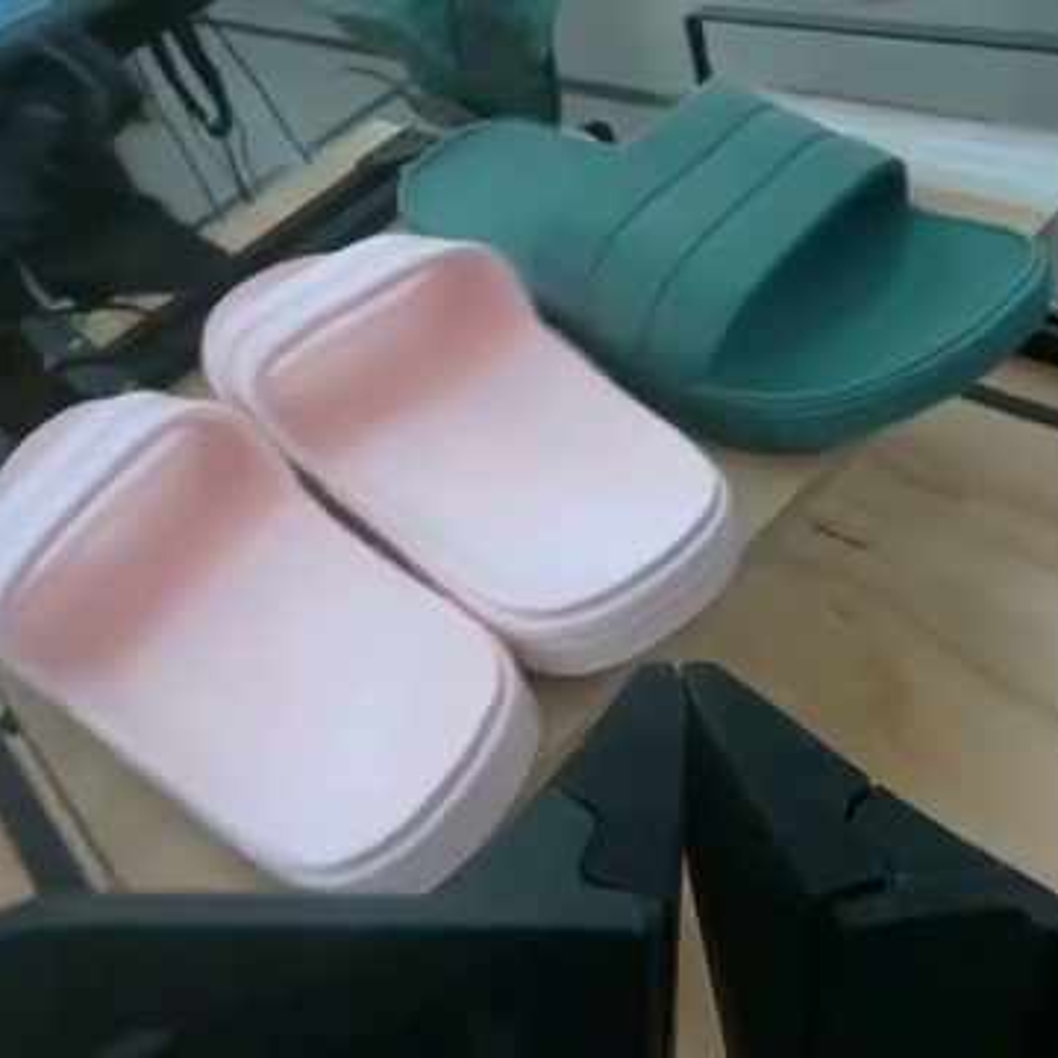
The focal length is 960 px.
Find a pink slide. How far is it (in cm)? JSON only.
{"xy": [274, 674], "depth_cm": 24.7}
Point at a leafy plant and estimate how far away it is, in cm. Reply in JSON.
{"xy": [462, 63], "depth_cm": 52.1}
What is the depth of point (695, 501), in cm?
24.4
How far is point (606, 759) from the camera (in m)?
0.079
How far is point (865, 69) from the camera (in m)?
0.420
